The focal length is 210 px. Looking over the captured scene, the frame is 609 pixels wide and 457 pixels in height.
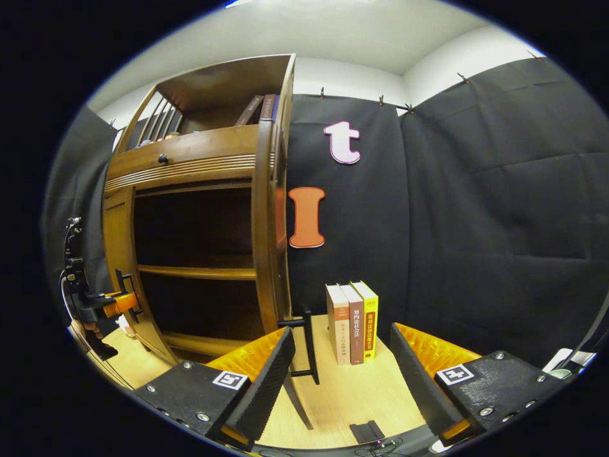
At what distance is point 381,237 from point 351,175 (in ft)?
1.36

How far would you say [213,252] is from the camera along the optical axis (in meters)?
0.81

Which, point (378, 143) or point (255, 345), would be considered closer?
point (255, 345)

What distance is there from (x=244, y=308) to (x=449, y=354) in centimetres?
89.4

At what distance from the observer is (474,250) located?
62.5 cm

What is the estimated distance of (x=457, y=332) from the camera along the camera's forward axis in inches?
24.59

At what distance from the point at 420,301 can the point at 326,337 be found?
59.8 centimetres

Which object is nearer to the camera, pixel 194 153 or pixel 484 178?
pixel 194 153

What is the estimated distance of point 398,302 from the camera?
3.375ft

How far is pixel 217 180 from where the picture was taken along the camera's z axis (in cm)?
41.8

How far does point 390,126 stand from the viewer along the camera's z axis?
3.505 ft

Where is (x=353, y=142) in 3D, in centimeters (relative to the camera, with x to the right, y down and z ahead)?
(26.0, -56.2, 103.7)

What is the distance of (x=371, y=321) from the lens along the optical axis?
506 mm

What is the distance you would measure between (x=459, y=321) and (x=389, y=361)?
0.45 metres

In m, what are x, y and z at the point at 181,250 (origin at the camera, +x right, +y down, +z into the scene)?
(-0.555, 0.102, 0.781)

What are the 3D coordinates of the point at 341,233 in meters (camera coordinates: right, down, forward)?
(0.190, 0.029, 1.017)

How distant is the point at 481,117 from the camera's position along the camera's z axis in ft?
1.69

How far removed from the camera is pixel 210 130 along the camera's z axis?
416 mm

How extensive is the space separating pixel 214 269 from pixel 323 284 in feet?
2.18

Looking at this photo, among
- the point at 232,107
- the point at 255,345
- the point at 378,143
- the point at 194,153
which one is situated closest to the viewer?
the point at 255,345

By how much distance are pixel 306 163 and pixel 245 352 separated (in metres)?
1.01

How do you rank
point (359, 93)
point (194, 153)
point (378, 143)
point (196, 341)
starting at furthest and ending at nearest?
point (359, 93) > point (378, 143) > point (196, 341) > point (194, 153)

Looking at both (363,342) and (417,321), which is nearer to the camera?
(363,342)
